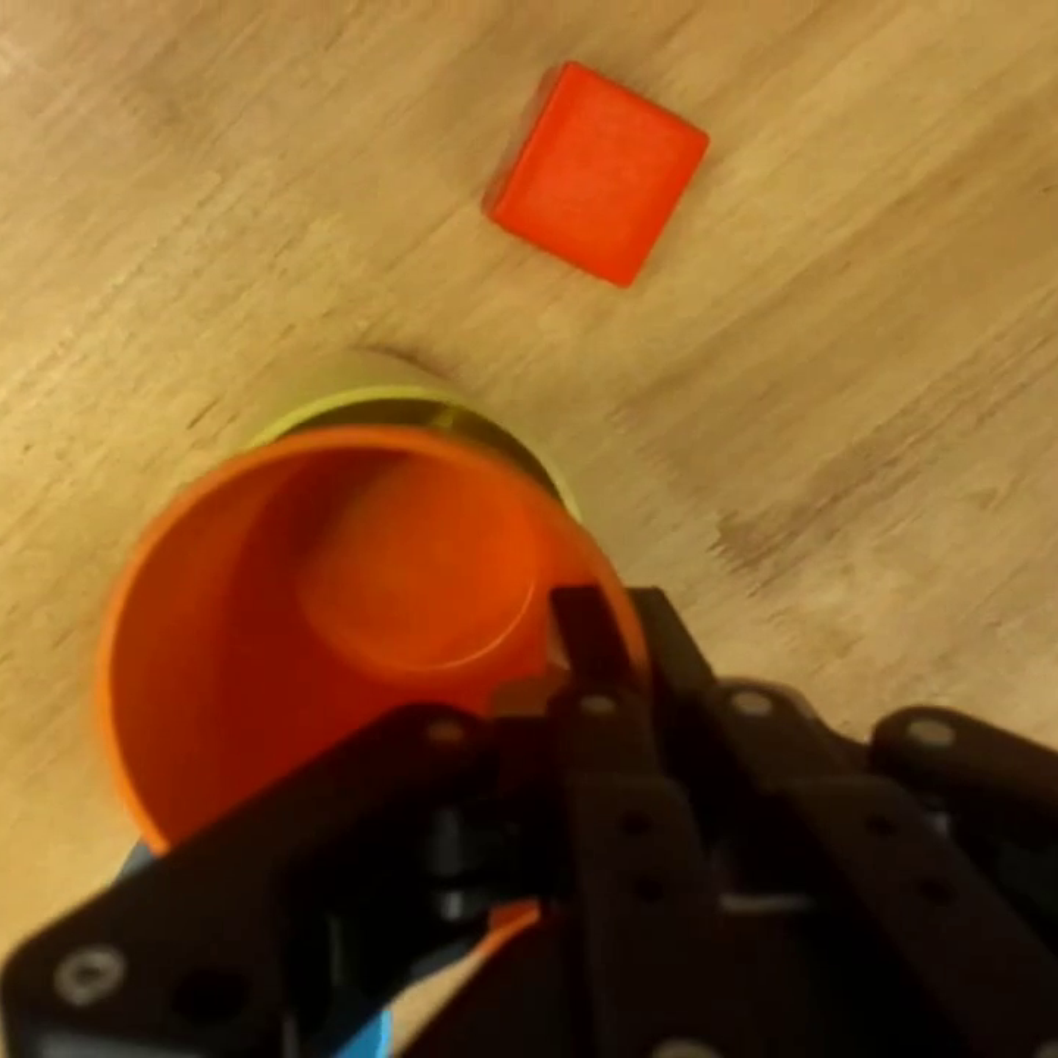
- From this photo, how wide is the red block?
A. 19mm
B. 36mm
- B
